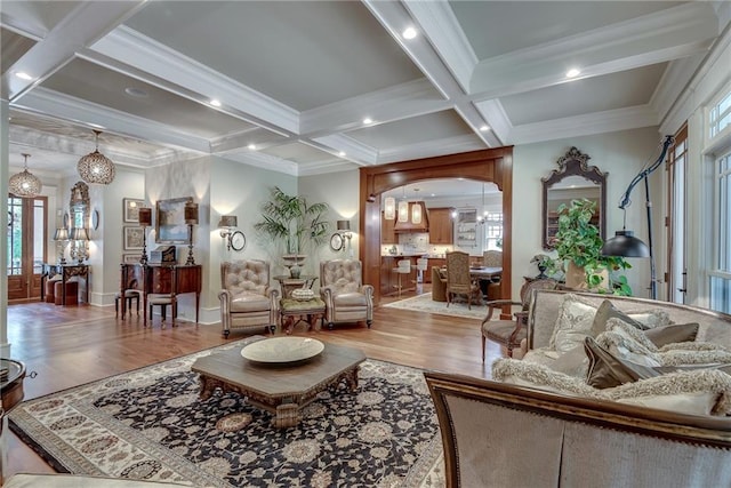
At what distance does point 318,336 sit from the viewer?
15.5 feet

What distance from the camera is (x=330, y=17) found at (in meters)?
2.57

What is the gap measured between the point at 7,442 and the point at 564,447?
122 inches

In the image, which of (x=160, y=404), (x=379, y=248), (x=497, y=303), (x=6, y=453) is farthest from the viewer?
(x=379, y=248)

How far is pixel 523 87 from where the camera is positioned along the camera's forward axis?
3201 millimetres

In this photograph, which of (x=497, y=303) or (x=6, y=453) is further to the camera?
(x=497, y=303)

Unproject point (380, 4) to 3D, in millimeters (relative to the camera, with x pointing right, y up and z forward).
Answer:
(97, 1514, 2154)

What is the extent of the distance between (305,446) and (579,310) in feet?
6.69

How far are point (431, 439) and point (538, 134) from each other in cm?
440

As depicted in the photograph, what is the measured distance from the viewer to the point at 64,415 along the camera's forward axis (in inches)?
98.2

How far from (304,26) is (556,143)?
3863mm

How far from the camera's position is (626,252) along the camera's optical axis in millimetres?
2453

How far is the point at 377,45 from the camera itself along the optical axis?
291 cm

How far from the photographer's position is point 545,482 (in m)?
0.92

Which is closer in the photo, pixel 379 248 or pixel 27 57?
pixel 27 57

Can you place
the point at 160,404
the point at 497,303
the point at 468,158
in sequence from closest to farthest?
the point at 160,404, the point at 497,303, the point at 468,158

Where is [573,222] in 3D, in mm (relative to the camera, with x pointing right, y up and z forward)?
(2058, 214, 3369)

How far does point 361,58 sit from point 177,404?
332 cm

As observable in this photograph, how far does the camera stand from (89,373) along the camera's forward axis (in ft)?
10.8

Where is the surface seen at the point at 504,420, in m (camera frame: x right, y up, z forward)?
(0.39, -0.50, 0.97)

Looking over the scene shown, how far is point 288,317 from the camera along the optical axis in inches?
203

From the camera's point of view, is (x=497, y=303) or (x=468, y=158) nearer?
(x=497, y=303)

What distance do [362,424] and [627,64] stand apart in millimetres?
3538
